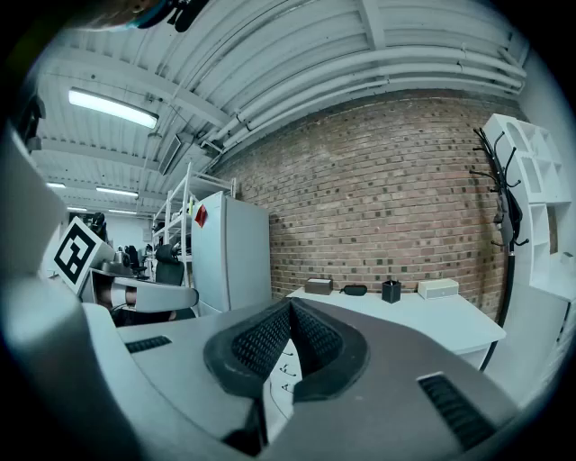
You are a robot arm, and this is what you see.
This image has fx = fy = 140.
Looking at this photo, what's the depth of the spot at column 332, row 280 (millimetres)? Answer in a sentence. The distance between the camera and the spot at column 332, row 280 comes out to 1051mm.
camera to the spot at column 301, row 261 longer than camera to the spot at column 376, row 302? yes
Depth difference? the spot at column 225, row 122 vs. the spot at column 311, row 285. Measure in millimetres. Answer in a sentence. Relative to the spot at column 311, row 285, the spot at column 225, row 122 is further back by 425mm.
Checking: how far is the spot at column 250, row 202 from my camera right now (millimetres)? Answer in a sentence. Measured from the camera, the spot at column 250, row 202 is 1575mm away.
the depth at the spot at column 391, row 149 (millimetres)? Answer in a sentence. The spot at column 391, row 149 has a depth from the camera of 853mm.
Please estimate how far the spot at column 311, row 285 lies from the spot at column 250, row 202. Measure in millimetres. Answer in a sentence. Measured in 3D, the distance from the spot at column 311, row 285 to the spot at column 250, row 202 is 1156mm.
